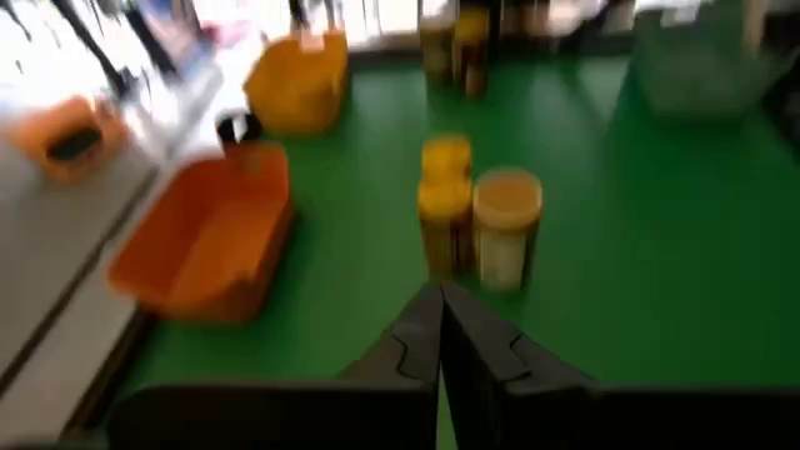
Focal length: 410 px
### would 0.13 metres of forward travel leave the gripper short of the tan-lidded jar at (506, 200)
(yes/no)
yes

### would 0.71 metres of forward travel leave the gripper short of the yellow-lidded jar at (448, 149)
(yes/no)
no

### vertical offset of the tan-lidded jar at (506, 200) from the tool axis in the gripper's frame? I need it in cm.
4.0 down

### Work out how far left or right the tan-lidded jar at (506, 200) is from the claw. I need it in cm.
7.8 to the right

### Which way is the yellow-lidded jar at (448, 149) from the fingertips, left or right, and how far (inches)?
1.3 to the right

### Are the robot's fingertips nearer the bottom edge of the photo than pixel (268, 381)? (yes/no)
no

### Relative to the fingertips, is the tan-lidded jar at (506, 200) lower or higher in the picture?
higher

